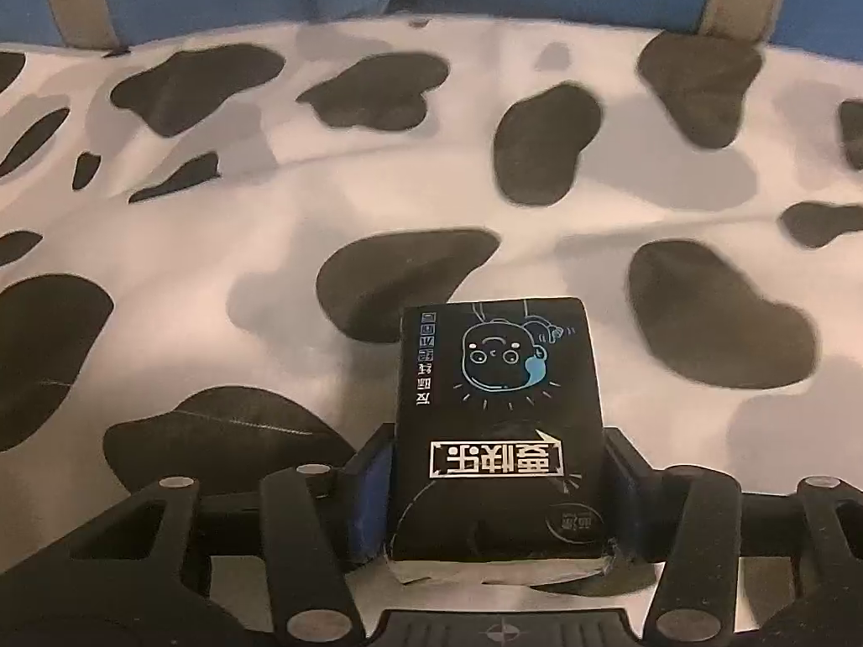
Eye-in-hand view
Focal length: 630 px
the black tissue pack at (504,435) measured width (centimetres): 4
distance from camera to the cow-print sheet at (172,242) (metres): 0.20
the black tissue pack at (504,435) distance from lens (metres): 0.13
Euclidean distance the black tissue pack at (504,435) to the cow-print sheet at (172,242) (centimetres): 14
